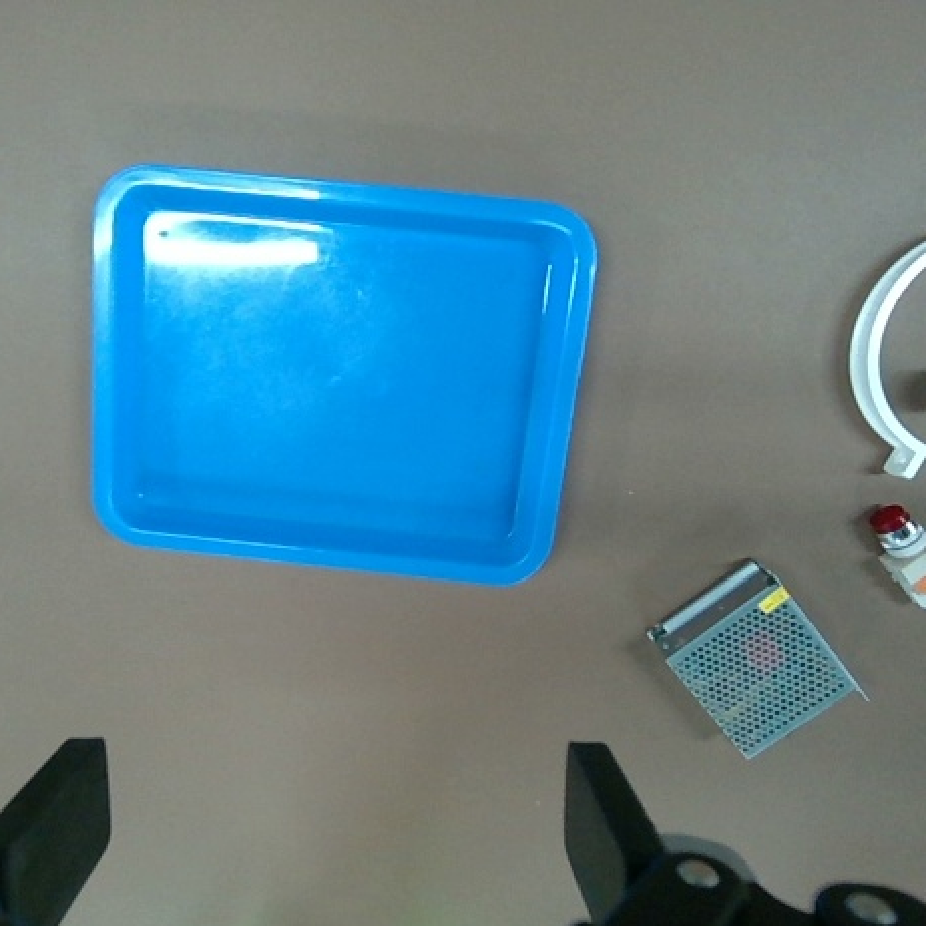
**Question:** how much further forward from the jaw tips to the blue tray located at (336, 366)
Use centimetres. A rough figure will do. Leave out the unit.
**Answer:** 41

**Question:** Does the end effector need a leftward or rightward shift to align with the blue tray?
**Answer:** left

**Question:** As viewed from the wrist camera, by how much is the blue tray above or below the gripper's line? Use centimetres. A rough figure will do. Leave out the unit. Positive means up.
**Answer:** +12

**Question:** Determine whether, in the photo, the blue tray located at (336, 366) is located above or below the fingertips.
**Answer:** above

